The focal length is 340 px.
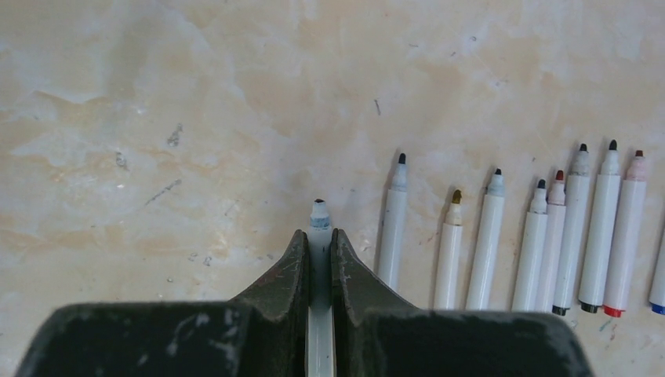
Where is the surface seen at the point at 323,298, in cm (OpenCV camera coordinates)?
(-0.3, 4.0, 12.5)

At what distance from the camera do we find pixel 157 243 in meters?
0.151

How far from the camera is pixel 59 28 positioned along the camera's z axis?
138 mm

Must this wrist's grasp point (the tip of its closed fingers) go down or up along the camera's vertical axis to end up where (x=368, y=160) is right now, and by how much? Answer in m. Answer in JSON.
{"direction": "up", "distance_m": 0.034}

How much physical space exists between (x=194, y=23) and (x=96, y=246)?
0.106 meters

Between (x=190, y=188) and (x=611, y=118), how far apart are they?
0.208 m

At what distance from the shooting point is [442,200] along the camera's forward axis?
0.539 ft

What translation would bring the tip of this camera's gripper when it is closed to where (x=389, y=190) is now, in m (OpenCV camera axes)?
(0.030, -0.021, 0.008)

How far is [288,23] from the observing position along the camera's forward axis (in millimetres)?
148

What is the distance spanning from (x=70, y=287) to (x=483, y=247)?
19.1 cm

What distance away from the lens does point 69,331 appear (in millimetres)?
32

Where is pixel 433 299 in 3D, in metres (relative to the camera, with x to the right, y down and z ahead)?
(0.050, 0.054, 0.169)

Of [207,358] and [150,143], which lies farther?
[150,143]

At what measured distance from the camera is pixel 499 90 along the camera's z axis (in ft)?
0.530

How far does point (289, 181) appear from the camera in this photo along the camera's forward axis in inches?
6.10

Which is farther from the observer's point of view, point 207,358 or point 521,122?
point 521,122

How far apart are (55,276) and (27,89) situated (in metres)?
0.080

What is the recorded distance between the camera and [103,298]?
0.496 ft

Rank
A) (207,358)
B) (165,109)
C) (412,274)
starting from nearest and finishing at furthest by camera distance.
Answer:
(207,358)
(165,109)
(412,274)

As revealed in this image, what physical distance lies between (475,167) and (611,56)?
0.290 feet

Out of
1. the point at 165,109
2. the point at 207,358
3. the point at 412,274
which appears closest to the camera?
the point at 207,358

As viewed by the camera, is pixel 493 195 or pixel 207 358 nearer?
pixel 207 358

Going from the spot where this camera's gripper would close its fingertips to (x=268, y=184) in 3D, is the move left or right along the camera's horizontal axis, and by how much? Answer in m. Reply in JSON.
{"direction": "left", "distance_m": 0.025}

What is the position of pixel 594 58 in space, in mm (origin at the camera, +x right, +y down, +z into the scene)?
(129, -65, 165)

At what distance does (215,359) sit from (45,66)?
167 millimetres

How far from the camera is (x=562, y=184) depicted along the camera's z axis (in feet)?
0.538

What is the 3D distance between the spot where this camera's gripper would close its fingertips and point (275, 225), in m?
0.024
